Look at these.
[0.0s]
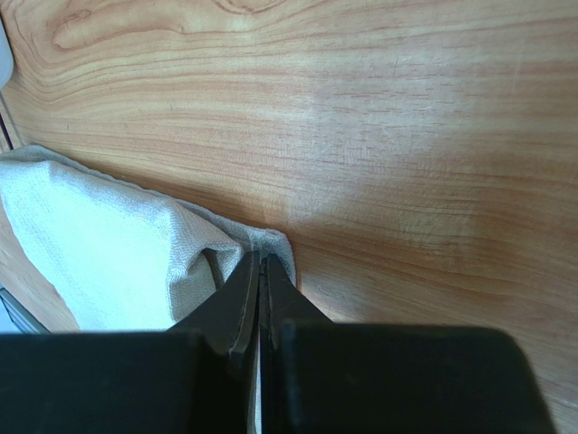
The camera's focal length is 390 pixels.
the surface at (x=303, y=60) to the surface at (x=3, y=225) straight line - 49.6 cm.
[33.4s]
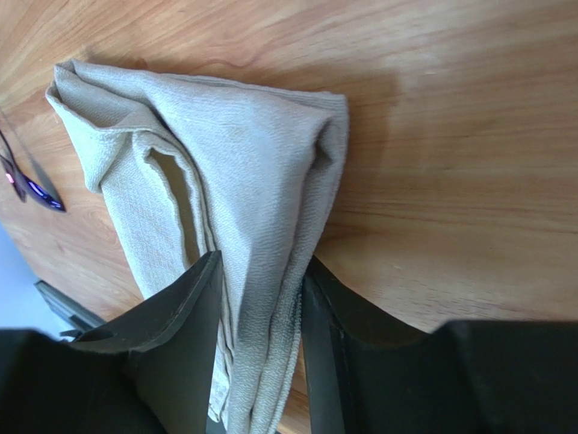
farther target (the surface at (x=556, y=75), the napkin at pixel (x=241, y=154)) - The napkin at pixel (x=241, y=154).
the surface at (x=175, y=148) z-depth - 15.2 cm.
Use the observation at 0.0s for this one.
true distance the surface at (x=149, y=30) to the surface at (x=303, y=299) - 11.8 cm.
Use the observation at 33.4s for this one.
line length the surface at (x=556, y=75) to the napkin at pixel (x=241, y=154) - 8.2 cm.
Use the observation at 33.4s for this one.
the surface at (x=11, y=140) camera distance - 34.5 cm.
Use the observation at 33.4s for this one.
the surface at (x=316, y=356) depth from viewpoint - 10.2 cm.
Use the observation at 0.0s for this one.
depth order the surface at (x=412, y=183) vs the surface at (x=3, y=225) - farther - The surface at (x=3, y=225).
